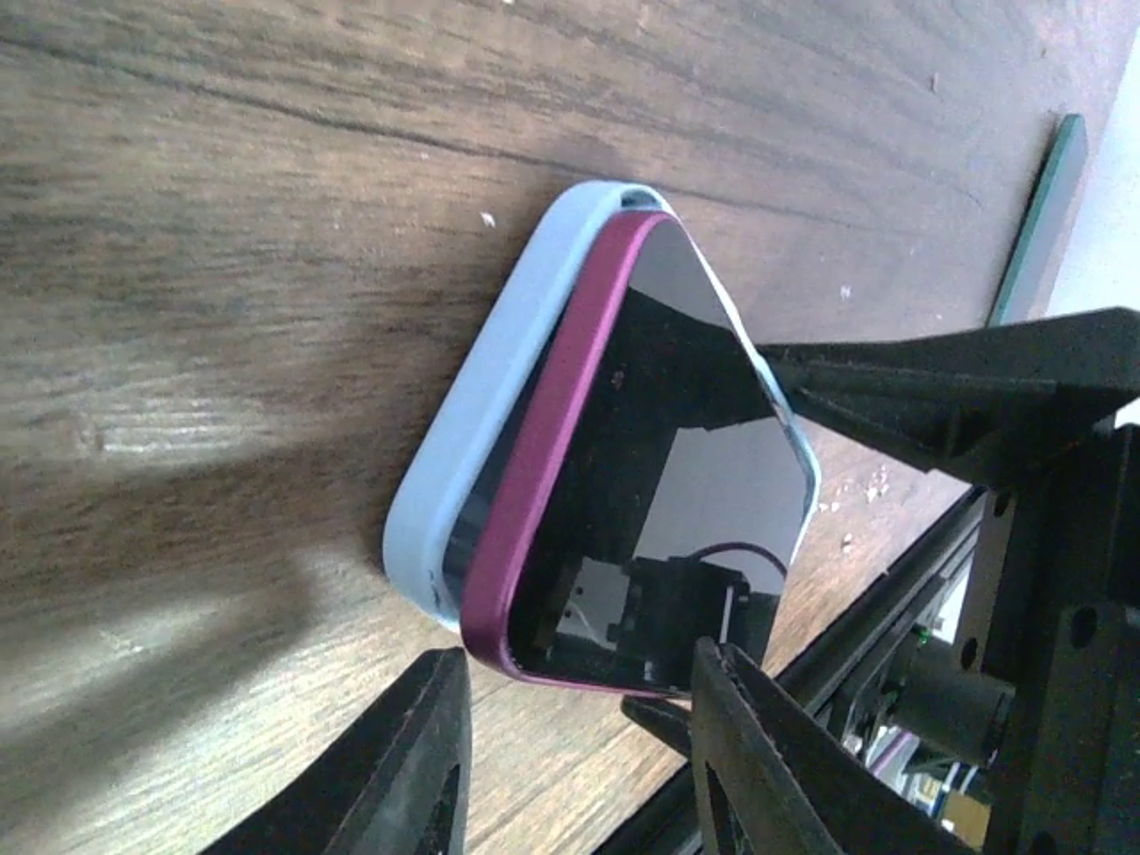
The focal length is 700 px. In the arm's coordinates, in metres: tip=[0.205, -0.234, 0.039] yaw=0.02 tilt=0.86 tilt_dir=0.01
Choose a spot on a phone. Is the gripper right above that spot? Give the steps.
Phone: pixel (643, 526)
Spot straight below the gripper: (553, 670)
Error right in the image ≈ 0.024 m
Error up in the image ≈ 0.012 m
Image right, in the arm's axes = (cos(yaw), sin(yaw)) = (cos(0.02), sin(0.02)) = (1.000, 0.020)
Image up, in the arm's axes = (-sin(yaw), cos(yaw)) = (-0.020, 1.000)
Move = error right × image right + error up × image up = 0.024 × (1.000, 0.020) + 0.012 × (-0.020, 1.000) = (0.024, 0.012) m
Goal = tip + move = (0.205, -0.234) + (0.024, 0.012) = (0.229, -0.222) m
Distance to move = √(0.024² + 0.012²) = 0.027 m
Lined up (within 0.02 m)? 0.027 ≥ 0.02, so no
